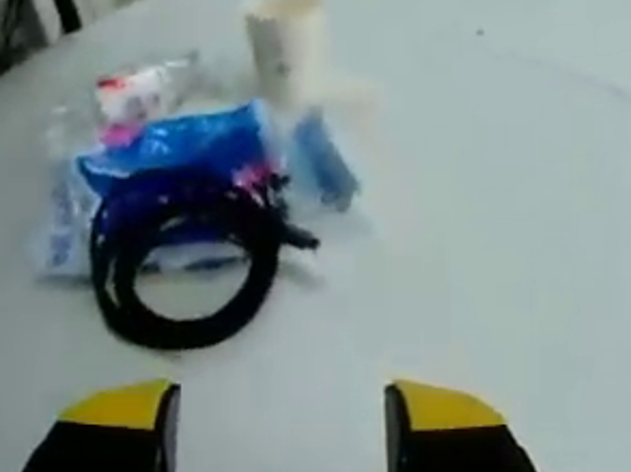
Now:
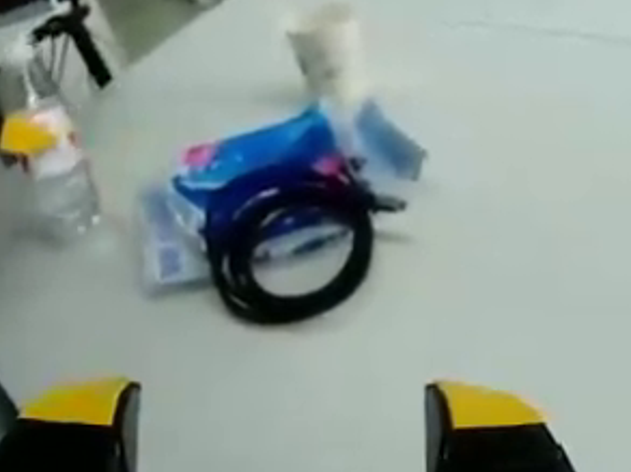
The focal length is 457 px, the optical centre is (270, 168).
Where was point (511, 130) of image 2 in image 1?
[470, 175]
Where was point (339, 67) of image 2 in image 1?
[292, 64]
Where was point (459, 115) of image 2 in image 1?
[416, 144]
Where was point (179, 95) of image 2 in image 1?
[131, 61]
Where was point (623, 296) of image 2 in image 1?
[547, 409]
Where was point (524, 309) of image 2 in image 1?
hidden
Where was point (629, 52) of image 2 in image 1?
[627, 111]
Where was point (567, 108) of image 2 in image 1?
[541, 162]
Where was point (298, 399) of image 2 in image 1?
hidden
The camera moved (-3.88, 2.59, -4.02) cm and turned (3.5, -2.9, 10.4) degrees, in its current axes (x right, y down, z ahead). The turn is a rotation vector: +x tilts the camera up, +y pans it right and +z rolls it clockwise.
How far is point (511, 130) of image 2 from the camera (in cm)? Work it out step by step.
Match in image 1: (470, 175)
Lens distortion: too large to triangulate
Depth ≈ 32.3 cm
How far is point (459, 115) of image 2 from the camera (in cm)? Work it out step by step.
Match in image 1: (416, 144)
Lens distortion: too large to triangulate
Depth ≈ 35.8 cm
